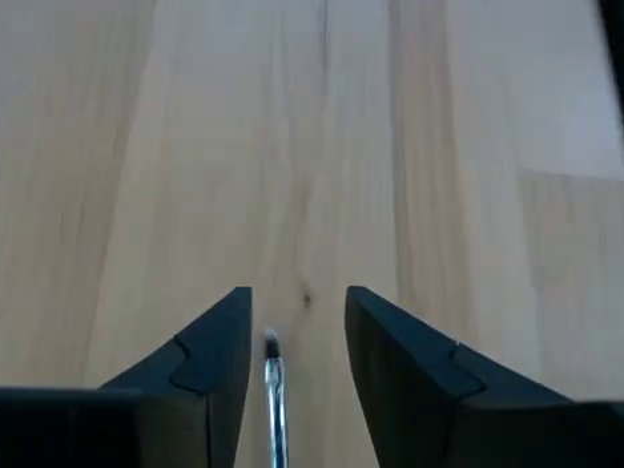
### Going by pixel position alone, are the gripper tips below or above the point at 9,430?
The gripper tips appear above the point at 9,430 in the 2D image.

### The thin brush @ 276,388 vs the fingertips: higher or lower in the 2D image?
The thin brush @ 276,388 is lower in the 2D image.

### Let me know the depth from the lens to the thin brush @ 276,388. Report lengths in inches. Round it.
In this image, the depth of the thin brush @ 276,388 is roughly 5 inches.

